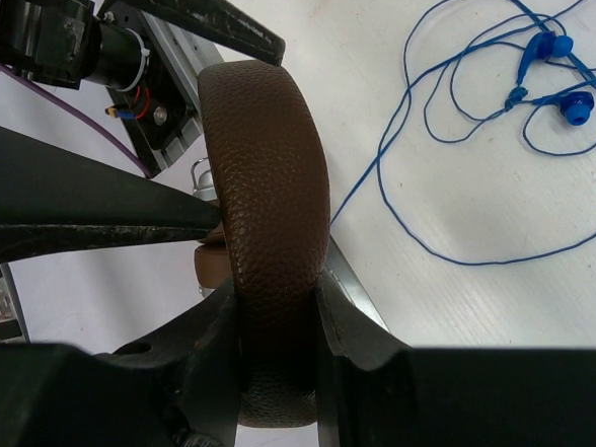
viewer distance to the table at [471, 202] (cm): 26.6
pixel [560, 283] camera depth (cm): 24.1
pixel [363, 309] distance from viewpoint (cm): 31.2
camera-to-pixel [363, 254] distance (cm): 31.0
pixel [354, 326] camera distance (cm): 8.8
further back: pixel [594, 169] or pixel [400, 188]: pixel [400, 188]
direct distance the table at [471, 202]–pixel [363, 254] (cm): 8.8
